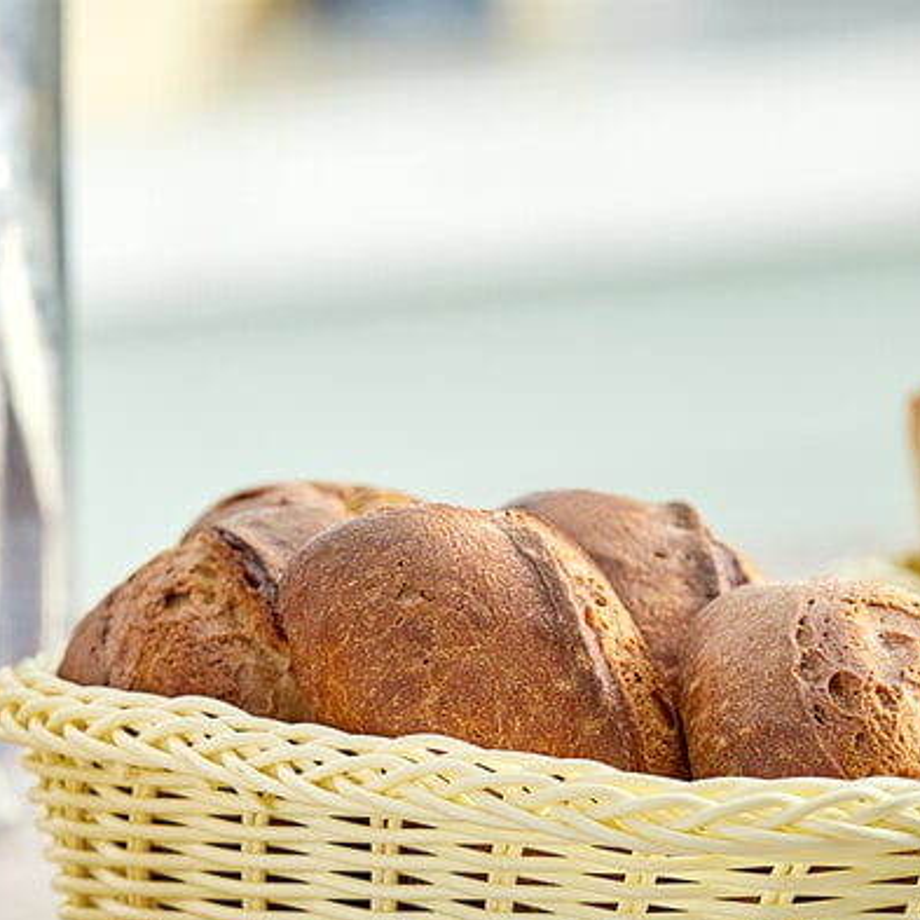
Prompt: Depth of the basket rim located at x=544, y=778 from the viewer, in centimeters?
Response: 72.6cm.

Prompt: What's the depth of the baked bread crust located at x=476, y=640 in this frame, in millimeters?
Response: 753mm.

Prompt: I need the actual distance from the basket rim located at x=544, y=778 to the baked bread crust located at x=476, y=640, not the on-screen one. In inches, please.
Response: 1.6in.

